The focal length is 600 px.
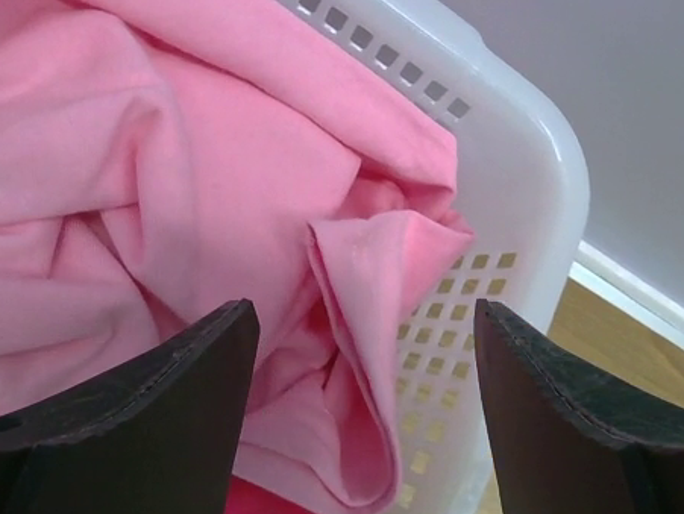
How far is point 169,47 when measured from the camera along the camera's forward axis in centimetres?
17.9

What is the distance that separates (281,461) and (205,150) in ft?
0.30

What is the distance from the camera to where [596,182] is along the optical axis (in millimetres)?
272

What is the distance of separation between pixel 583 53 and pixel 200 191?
5.69 inches

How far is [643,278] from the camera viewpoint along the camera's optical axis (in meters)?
0.33

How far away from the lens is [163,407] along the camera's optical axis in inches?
3.69

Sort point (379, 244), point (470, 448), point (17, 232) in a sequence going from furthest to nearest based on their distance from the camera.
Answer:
point (379, 244) → point (470, 448) → point (17, 232)

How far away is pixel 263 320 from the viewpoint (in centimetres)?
17.8

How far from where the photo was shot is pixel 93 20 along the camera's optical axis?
16.5 cm

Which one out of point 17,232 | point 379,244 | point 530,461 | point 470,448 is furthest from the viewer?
point 379,244

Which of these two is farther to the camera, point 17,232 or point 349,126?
point 349,126

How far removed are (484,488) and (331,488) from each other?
0.04m

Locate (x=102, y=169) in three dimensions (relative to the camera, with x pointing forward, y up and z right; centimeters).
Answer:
(15.4, 2.2, -6.0)

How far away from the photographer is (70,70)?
0.525 feet

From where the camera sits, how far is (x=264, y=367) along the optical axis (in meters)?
0.19

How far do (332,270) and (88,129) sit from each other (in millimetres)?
75

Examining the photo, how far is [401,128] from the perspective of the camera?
20.4 cm

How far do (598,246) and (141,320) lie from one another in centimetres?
25.3

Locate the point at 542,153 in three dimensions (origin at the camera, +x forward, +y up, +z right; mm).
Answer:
(196, 35, 68)

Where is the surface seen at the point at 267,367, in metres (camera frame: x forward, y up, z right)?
(0.186, -0.034, -0.023)

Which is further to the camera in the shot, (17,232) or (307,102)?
(307,102)

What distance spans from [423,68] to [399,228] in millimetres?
54

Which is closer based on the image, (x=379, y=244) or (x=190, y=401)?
(x=190, y=401)
